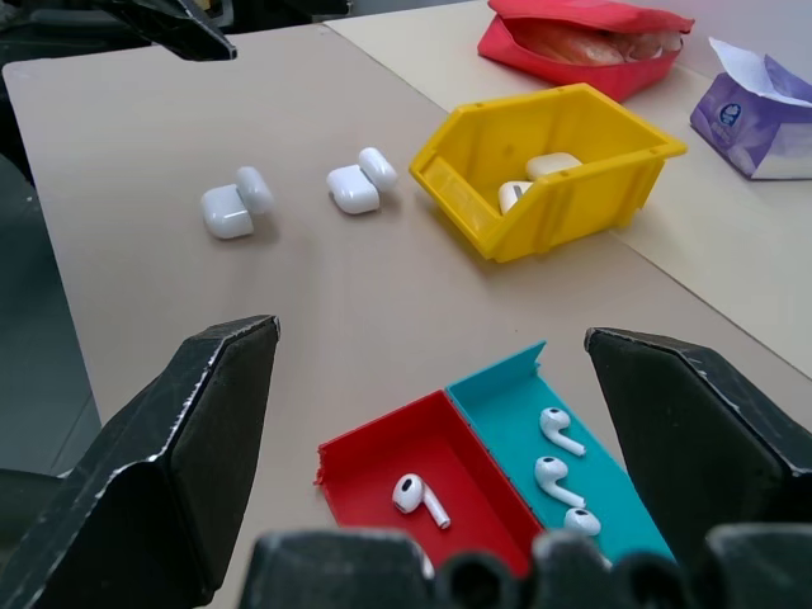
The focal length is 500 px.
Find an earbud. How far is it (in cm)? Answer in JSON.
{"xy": [553, 421], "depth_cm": 27.3}
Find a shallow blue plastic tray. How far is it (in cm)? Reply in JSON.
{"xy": [503, 400], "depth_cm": 28.9}
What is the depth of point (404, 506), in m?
0.239
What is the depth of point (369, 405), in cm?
28.3
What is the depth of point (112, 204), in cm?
38.7
